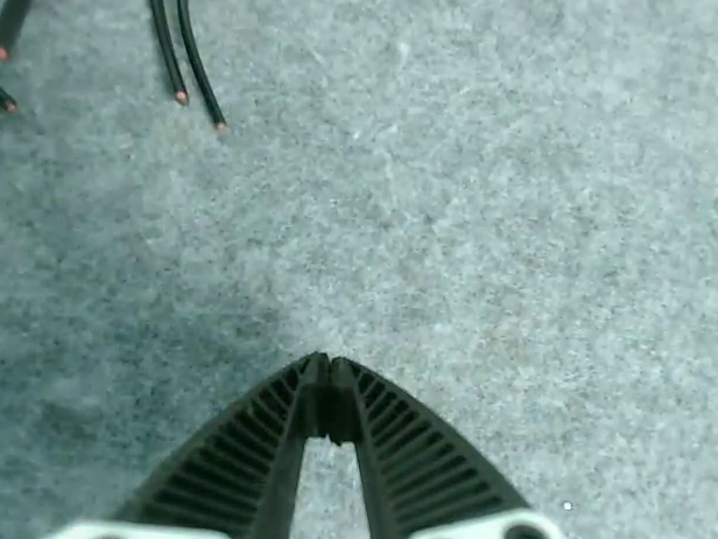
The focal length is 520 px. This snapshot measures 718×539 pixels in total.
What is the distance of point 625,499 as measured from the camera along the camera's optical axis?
156mm

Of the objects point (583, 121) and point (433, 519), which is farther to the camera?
point (583, 121)

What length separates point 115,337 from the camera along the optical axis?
142 millimetres

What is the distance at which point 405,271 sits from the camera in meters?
0.16

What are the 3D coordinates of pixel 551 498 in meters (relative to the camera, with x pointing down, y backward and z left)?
(0.067, -0.153, -0.056)

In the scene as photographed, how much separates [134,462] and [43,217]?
0.07 m

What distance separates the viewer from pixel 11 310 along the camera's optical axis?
5.48 inches

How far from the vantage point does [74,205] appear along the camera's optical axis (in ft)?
0.48

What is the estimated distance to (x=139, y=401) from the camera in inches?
5.49

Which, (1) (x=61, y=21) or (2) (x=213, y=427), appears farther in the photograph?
(1) (x=61, y=21)

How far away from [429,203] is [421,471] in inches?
3.74

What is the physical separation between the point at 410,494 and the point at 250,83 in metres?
0.13

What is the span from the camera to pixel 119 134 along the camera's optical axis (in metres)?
0.15

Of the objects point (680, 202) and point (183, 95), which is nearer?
point (183, 95)

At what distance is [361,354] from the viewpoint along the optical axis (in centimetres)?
15.2

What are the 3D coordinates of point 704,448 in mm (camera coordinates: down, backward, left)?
(57, -164, -110)

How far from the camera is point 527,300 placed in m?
0.16

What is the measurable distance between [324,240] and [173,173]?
4.8 centimetres

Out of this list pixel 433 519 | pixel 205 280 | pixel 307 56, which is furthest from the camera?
pixel 307 56

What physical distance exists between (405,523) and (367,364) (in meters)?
0.07

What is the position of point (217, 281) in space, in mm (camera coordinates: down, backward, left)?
(3, -149, 40)

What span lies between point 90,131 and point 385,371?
10.9 cm

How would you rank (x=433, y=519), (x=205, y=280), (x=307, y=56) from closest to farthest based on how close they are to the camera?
(x=433, y=519) → (x=205, y=280) → (x=307, y=56)
